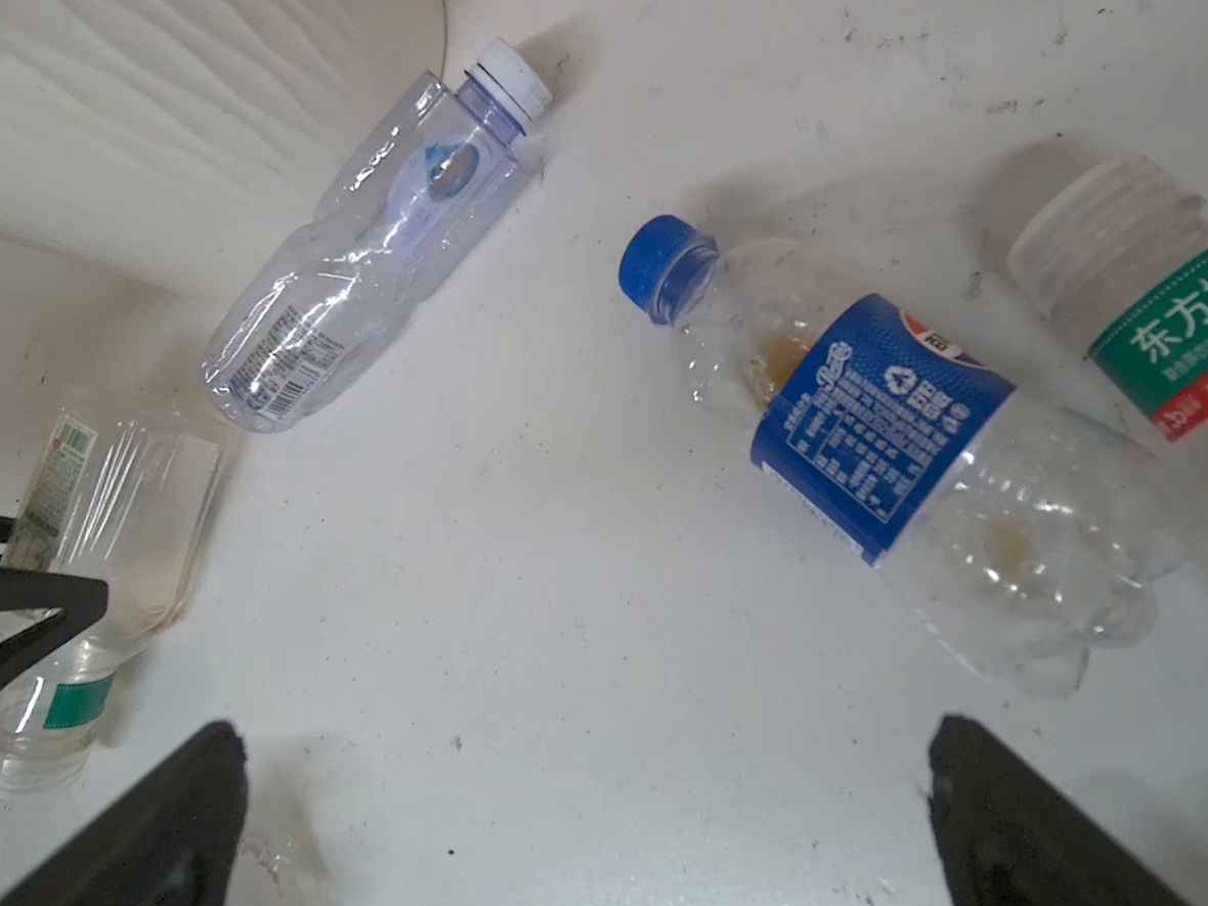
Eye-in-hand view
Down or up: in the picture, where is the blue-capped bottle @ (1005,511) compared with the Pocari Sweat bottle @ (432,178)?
down
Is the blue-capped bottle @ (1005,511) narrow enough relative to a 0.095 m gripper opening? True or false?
true
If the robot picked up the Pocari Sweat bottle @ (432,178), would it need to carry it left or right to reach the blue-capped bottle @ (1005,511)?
right
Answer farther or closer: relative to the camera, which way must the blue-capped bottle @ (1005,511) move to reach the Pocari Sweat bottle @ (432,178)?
farther
